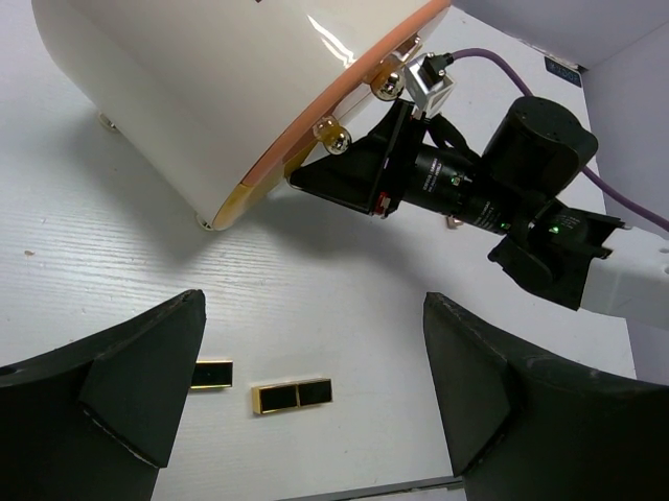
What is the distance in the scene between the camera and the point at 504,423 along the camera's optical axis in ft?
0.26

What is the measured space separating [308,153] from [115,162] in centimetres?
18.1

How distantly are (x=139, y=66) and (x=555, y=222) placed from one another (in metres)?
0.32

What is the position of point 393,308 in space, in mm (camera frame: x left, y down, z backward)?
(-78, 63, -480)

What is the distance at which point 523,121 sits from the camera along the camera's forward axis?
0.30 meters

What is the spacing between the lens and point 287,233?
1.448ft

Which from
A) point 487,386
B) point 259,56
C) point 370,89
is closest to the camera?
point 487,386

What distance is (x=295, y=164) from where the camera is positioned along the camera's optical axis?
35.5cm

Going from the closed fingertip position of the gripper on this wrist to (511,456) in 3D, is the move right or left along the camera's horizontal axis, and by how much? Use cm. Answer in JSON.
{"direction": "right", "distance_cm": 4.0}

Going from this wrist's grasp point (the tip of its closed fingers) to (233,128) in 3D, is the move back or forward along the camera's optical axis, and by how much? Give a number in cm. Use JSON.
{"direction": "forward", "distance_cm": 6.8}

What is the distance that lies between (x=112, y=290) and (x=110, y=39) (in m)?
0.21

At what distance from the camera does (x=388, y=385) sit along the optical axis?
453 mm

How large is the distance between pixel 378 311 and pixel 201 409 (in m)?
0.21

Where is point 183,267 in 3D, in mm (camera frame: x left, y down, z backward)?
(134, 12, -384)

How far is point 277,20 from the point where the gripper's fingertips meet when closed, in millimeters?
141

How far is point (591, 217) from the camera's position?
334 mm

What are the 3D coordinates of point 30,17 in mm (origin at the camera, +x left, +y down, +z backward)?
(272, -219, -374)

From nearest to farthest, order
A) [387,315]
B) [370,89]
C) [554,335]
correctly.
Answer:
1. [370,89]
2. [387,315]
3. [554,335]

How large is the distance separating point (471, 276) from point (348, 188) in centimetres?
26.4

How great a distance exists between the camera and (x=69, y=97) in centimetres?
37.3

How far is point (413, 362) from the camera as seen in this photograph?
0.47 m

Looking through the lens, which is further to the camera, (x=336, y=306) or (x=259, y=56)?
(x=336, y=306)

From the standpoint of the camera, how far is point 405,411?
455mm

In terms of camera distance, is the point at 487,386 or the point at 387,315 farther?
the point at 387,315

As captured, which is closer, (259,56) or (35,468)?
(35,468)

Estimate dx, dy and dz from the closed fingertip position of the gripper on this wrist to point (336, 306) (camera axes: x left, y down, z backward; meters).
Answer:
(-0.016, 0.040, -0.298)

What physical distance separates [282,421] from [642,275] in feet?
1.06
